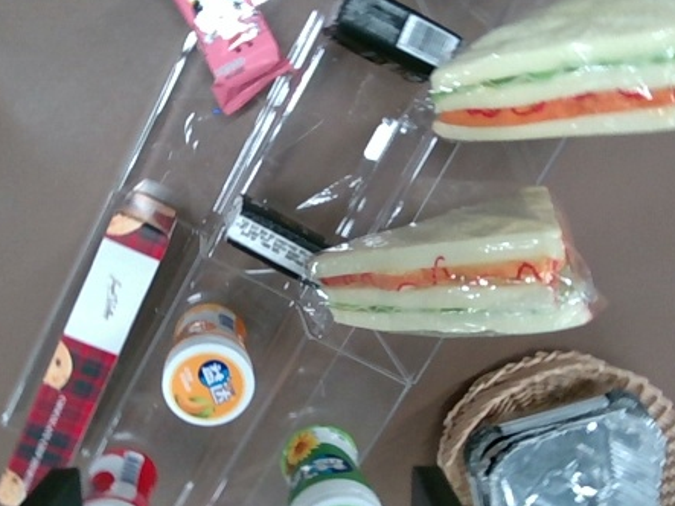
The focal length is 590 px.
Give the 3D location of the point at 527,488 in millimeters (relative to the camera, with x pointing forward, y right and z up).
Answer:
(541, 173, -215)

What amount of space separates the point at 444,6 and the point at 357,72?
0.08m

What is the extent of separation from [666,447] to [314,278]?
1.331 feet

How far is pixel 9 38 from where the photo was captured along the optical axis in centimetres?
43.4

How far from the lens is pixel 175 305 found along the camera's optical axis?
473 mm

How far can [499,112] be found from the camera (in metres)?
0.32

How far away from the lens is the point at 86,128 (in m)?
0.46

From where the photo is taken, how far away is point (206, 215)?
0.48 meters

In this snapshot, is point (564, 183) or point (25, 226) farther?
point (564, 183)

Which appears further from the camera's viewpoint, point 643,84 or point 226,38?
point 226,38

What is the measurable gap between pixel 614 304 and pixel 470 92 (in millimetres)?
344

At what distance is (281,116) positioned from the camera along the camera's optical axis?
477mm

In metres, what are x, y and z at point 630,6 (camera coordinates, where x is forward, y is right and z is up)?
(0.294, 0.139, 0.117)

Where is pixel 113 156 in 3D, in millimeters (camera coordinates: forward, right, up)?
(465, -182, 79)

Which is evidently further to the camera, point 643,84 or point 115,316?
point 115,316

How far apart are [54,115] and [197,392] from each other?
0.26 metres

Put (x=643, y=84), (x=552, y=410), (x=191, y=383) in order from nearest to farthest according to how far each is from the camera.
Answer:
1. (x=643, y=84)
2. (x=191, y=383)
3. (x=552, y=410)

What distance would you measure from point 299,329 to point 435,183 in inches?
6.75

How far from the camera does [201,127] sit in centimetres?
47.0

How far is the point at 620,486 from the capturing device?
1.807 feet

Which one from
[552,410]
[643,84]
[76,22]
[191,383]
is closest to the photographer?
[643,84]

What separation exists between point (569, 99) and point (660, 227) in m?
0.32

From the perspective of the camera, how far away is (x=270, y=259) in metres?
0.36
